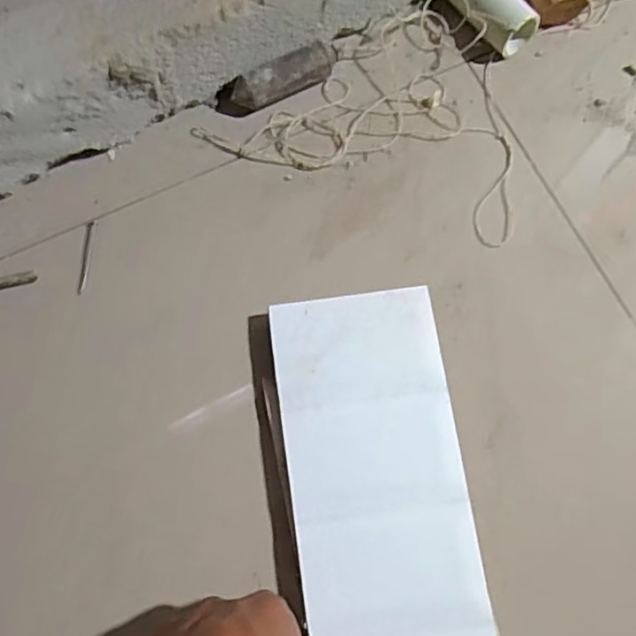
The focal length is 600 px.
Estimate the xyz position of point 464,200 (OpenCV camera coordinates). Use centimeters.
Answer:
(9.6, -7.8, 39.7)

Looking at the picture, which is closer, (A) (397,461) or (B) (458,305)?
(A) (397,461)

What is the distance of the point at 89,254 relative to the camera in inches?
15.17

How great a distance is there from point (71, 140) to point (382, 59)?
0.714ft

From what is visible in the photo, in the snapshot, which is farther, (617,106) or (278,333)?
(617,106)

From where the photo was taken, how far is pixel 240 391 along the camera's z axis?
36.6 centimetres

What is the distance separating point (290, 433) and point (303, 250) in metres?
0.12

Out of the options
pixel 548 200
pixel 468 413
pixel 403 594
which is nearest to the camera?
pixel 403 594

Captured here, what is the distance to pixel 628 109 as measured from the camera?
0.41 m

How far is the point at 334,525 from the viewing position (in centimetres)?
33.4

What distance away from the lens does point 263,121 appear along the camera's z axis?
0.41 m

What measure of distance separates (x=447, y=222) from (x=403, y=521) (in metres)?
0.19

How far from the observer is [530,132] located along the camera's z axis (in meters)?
0.41

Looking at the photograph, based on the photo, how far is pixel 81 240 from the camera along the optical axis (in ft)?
1.27

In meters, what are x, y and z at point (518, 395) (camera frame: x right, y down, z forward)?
(0.121, 0.047, 0.366)

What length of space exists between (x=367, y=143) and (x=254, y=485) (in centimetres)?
23.4

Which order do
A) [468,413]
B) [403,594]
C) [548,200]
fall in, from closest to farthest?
[403,594] < [468,413] < [548,200]

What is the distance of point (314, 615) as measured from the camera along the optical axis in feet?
1.05

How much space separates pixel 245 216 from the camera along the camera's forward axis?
1.302 ft

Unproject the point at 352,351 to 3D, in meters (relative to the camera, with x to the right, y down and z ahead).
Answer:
(0.020, 0.019, 0.355)

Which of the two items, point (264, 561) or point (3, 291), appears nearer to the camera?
point (264, 561)

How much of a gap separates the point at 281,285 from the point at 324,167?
87 mm

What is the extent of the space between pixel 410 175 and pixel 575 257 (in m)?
0.12
